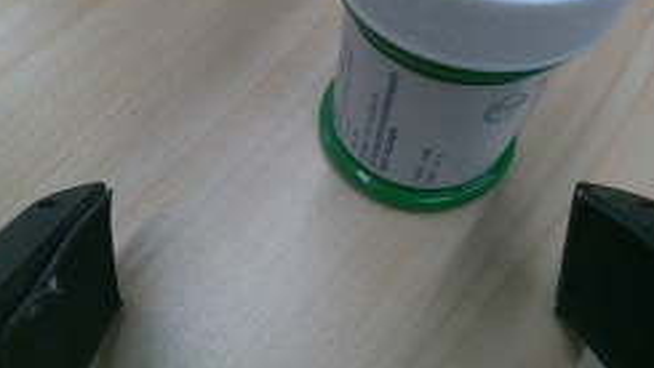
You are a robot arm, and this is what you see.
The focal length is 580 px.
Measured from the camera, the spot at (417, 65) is 8cm away.
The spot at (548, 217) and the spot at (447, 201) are 2cm apart.
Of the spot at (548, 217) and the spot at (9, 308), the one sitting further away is the spot at (548, 217).
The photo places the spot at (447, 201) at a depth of 11cm.
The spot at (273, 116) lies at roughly 12cm from the camera.
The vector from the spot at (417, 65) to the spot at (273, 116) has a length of 5cm.
